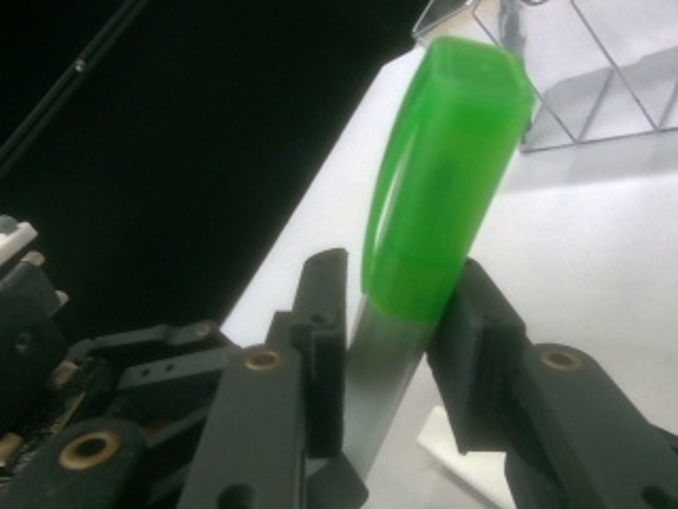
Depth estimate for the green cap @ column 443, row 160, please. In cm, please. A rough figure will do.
6 cm.
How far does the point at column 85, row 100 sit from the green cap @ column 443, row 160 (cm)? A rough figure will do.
122 cm.
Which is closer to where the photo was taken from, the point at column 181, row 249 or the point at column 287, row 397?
The point at column 287, row 397.
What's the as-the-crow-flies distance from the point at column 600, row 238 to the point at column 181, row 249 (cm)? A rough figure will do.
106 cm.
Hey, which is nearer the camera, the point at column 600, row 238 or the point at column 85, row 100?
The point at column 600, row 238.
